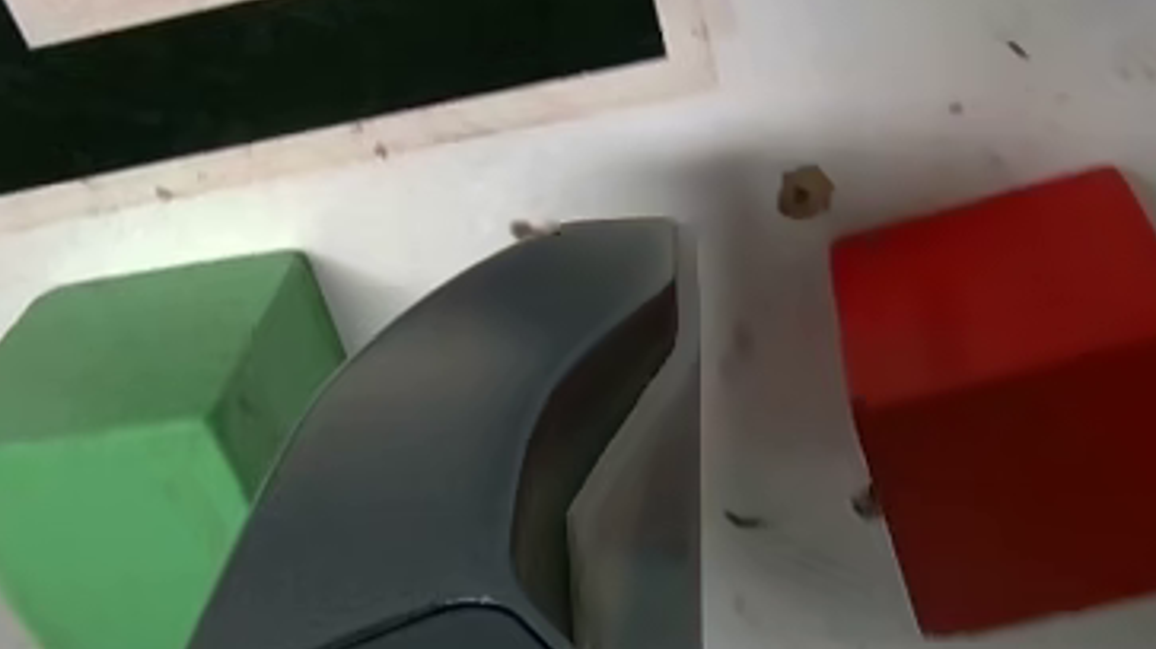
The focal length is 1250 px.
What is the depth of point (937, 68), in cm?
15.4
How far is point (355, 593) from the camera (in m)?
0.078
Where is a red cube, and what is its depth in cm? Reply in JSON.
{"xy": [1036, 399], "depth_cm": 13.7}
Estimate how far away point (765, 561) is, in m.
0.202
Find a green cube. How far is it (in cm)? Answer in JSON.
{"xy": [132, 450], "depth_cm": 14.8}
